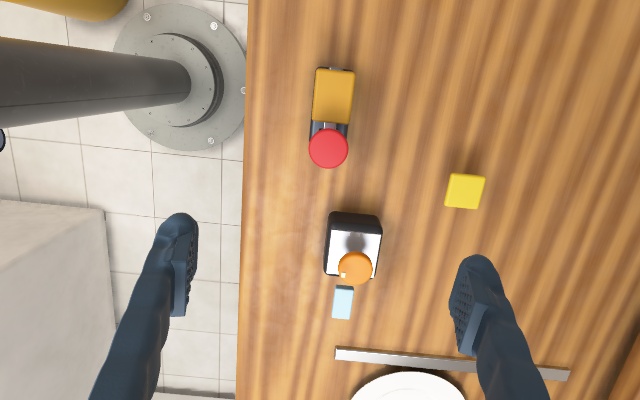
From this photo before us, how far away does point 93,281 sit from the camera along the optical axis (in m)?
1.546

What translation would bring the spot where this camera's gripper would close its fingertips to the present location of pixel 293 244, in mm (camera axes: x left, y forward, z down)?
(52, 466, 50)

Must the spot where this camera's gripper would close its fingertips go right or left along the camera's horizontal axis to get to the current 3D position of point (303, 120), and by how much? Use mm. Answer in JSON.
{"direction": "left", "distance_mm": 30}

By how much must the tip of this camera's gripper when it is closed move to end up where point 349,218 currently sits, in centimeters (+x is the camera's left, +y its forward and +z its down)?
(-4.5, 40.6, 0.0)

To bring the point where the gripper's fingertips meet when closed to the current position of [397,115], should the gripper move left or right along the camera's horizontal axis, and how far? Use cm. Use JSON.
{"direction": "right", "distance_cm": 12.1}

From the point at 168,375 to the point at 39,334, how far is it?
31.39 inches

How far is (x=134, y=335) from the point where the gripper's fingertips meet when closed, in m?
0.096

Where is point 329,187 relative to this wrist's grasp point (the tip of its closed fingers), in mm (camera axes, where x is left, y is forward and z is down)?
(-13, 430, -52)

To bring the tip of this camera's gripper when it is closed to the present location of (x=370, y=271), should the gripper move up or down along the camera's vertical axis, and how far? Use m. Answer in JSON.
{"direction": "down", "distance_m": 0.075}

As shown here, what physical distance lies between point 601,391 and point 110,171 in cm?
177.2

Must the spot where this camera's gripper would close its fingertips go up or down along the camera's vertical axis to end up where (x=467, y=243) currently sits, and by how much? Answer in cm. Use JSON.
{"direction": "down", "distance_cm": 4.8}

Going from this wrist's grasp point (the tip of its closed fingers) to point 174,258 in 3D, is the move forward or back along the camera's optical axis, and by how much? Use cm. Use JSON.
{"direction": "back", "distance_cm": 4.2}

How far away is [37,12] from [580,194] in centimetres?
182.1

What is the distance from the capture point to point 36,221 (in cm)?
139.3

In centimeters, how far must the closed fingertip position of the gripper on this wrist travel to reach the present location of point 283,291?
52.3

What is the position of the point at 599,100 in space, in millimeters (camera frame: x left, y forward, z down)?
(-438, 551, -156)

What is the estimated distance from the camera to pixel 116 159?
150.8cm

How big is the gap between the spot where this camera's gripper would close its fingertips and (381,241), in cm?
41.6

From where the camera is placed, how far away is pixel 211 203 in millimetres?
1565

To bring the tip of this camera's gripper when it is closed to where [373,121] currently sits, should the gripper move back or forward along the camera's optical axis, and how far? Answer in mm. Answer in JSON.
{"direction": "forward", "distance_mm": 393}
